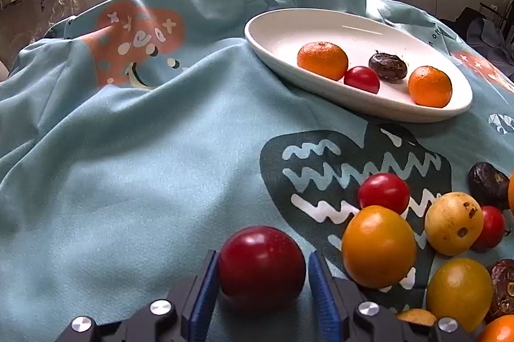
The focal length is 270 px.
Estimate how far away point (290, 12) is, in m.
0.306
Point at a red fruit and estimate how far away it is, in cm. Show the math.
Position in the image: (262, 263)
Opposite edges: (219, 274), (305, 264)
Span in pixels = √((305 − 219)² + (274 − 264)²) = 87 px
Actual span ≈ 3.5 cm
Depth = focal length × actual span ÷ span in pixels = 270 × 3.5 ÷ 87 = 10.9 cm
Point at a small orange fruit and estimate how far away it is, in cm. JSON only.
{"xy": [324, 59], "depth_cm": 20.2}
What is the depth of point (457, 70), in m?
0.244
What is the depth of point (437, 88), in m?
0.199
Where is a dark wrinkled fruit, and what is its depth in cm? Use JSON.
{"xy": [488, 185], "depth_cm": 15.1}
